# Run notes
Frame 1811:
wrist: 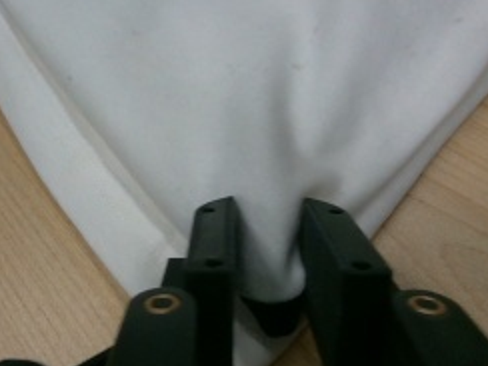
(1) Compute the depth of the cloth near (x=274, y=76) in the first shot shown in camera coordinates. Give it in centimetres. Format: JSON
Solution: {"estimate_cm": 12.0}
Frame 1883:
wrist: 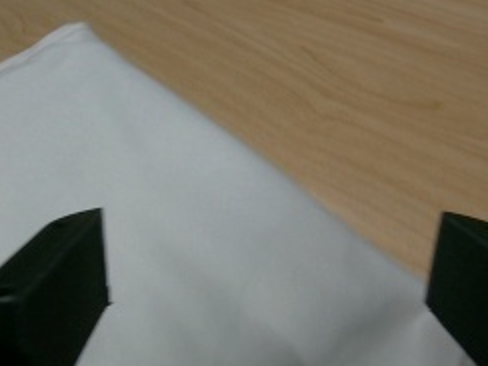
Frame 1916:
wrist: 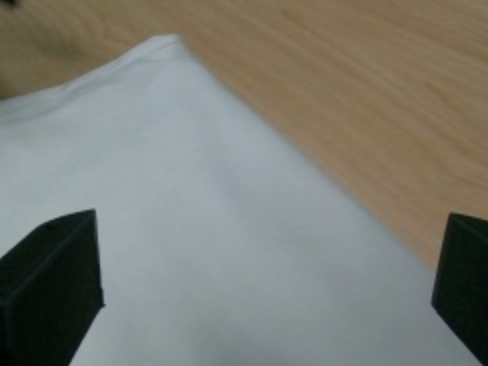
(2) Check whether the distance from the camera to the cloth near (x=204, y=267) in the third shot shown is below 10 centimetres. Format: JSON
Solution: {"estimate": false}
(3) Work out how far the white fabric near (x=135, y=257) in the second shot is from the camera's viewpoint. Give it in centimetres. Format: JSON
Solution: {"estimate_cm": 19.1}
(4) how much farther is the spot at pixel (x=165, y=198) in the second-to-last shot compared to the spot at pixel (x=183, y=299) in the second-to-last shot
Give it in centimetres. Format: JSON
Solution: {"estimate_cm": 3.6}
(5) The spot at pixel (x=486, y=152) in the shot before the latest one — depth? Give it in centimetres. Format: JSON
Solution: {"estimate_cm": 22.2}
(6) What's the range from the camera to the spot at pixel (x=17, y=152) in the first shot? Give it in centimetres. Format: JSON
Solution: {"estimate_cm": 14.7}
